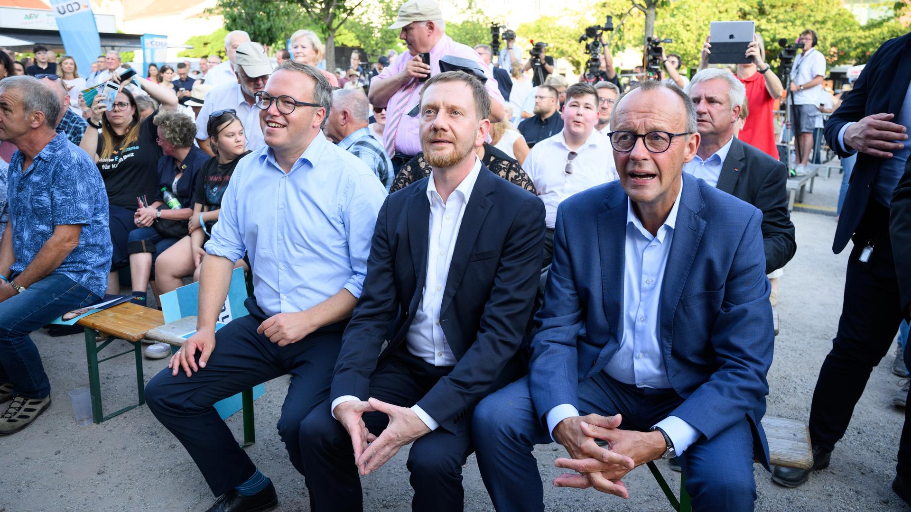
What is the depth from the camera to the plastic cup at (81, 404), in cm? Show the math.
Edge pixels: (78, 387), (87, 425)
Physical size across the view ~ 20.9 cm
Size in the image = sqrt((87 - 78)**2 + (425 - 387)**2) = 39 px
Focal length ~ 650 px
Distance from the camera = focal length * physical size / size in the image = 650 * 20.9 / 39 = 348.3 cm
